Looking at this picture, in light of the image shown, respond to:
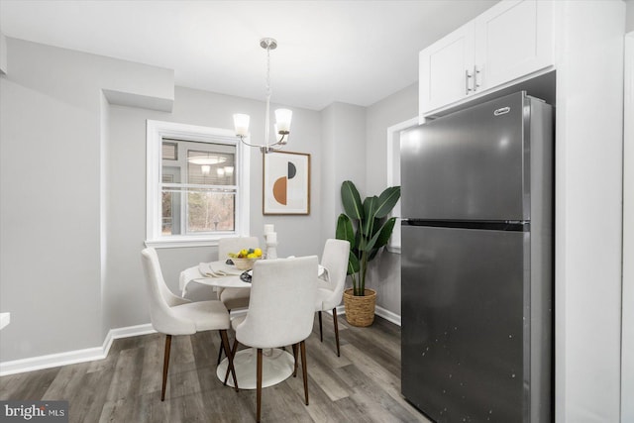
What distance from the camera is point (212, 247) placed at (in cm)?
346

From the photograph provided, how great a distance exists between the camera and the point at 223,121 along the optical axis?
3506 mm

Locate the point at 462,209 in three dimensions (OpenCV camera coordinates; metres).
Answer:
(0.76, -0.01, 1.64)

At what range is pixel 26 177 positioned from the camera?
2.44 meters

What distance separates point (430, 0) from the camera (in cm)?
196

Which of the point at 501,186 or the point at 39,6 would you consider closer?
the point at 501,186

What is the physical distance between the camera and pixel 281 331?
72.8 inches

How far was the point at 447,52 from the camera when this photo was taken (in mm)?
1974

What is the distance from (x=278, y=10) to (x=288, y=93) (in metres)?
1.43

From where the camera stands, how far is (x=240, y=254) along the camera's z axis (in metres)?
2.44

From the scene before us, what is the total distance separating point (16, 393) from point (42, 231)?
1.15m

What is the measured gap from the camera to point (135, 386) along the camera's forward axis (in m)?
2.20

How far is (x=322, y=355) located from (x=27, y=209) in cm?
264

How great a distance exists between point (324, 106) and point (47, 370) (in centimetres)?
369

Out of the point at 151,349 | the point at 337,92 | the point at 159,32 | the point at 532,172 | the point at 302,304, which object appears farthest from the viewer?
the point at 337,92

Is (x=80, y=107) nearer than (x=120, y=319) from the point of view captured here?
Yes

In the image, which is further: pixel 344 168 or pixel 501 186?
pixel 344 168

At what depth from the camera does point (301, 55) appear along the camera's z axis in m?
2.66

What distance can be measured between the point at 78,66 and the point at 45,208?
1191mm

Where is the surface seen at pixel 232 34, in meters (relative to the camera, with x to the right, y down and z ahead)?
(-0.63, -1.32, 2.34)

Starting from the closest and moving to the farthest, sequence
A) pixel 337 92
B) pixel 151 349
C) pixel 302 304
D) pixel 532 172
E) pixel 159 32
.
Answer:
1. pixel 532 172
2. pixel 302 304
3. pixel 159 32
4. pixel 151 349
5. pixel 337 92

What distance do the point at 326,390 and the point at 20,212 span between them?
2678 mm

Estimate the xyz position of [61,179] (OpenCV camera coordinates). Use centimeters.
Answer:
(-207, -26, 254)
